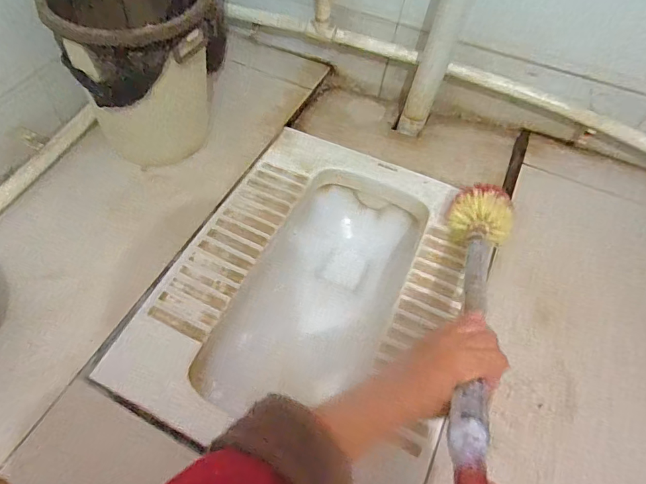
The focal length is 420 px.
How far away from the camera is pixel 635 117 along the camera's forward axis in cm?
77.9

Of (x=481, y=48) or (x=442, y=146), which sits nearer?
(x=481, y=48)

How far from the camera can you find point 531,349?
594mm

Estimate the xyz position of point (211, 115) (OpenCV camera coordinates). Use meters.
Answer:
(-0.211, -0.234, 0.771)

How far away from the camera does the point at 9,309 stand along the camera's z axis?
1.695 ft

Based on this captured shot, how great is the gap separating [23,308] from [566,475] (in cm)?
69.8

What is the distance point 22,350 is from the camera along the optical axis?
1.593 ft

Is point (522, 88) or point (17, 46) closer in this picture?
point (17, 46)

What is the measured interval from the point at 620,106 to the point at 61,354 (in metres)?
0.948

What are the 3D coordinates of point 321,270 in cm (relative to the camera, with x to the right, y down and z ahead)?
(-0.8, 5.7, 80.8)

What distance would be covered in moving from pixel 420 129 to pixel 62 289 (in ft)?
2.311

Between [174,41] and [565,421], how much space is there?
0.683m

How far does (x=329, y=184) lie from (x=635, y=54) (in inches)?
20.61

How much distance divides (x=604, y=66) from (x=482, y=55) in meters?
0.190

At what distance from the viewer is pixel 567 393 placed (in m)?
0.564

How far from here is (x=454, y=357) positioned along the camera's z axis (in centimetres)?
43.8

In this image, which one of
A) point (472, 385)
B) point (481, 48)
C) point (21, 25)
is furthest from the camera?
point (481, 48)

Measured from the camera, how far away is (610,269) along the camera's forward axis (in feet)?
2.276

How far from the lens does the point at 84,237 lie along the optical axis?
0.598 m

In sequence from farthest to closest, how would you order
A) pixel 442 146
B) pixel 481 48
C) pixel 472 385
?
pixel 442 146 → pixel 481 48 → pixel 472 385

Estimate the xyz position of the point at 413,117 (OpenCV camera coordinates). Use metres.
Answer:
(0.167, -0.235, 0.832)

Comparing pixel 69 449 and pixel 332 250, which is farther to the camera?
pixel 332 250

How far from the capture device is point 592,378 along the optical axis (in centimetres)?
58.1
